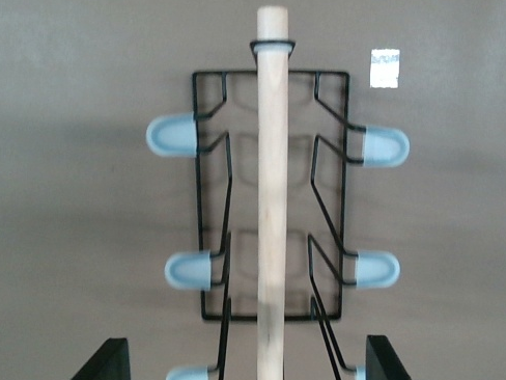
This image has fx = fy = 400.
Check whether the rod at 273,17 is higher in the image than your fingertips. Yes.
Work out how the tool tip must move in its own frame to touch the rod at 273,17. The hand-frame displacement from the fingertips to the rod at 273,17 is 1.0 cm right, 13.5 cm up and 1.5 cm forward.
